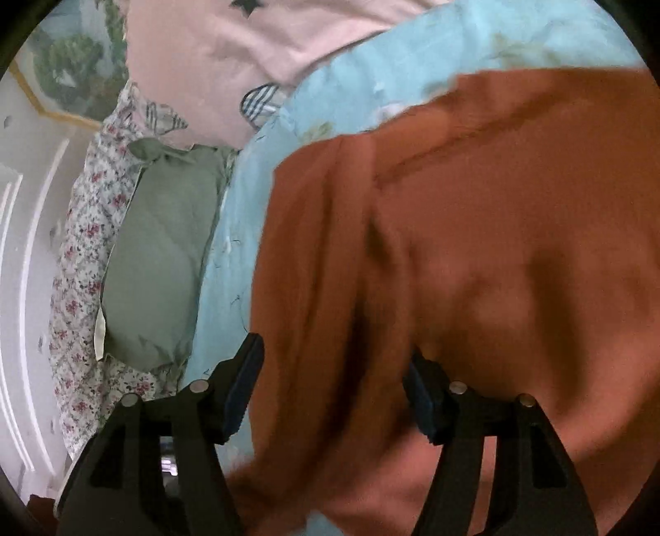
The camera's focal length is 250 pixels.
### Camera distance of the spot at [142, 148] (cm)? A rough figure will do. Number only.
52

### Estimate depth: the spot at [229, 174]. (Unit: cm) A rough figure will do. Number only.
54

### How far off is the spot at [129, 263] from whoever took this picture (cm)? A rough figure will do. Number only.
49

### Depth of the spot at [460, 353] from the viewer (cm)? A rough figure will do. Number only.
9

